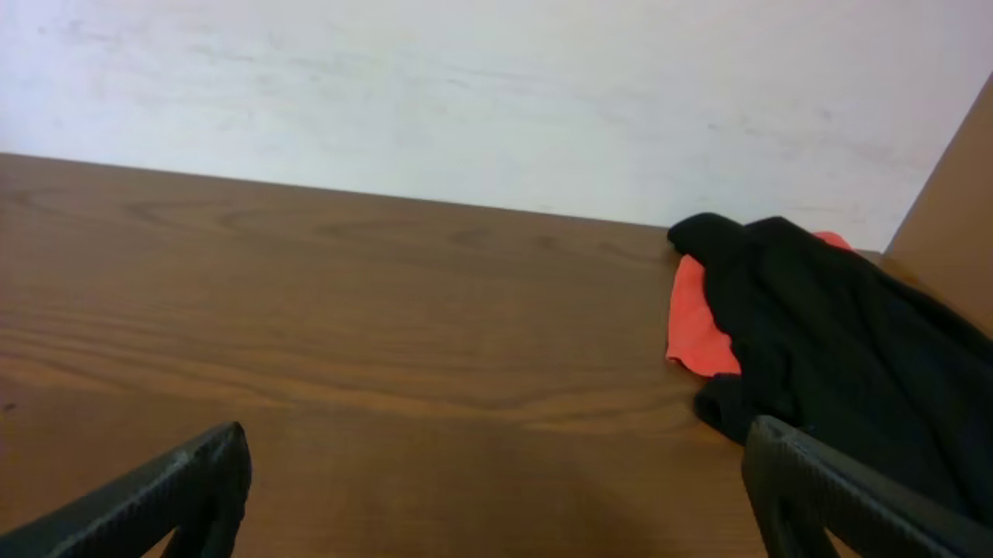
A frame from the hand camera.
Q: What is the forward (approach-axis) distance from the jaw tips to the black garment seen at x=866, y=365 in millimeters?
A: 249 millimetres
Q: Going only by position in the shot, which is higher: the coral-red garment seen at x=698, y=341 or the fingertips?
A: The coral-red garment seen at x=698, y=341
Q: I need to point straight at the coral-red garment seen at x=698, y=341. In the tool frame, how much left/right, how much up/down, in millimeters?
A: Right by 168 millimetres; down by 148 millimetres
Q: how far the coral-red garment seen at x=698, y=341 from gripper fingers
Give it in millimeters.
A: 360 millimetres
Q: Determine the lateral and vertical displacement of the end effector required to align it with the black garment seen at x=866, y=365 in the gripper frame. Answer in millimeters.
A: Right by 284 millimetres; down by 148 millimetres
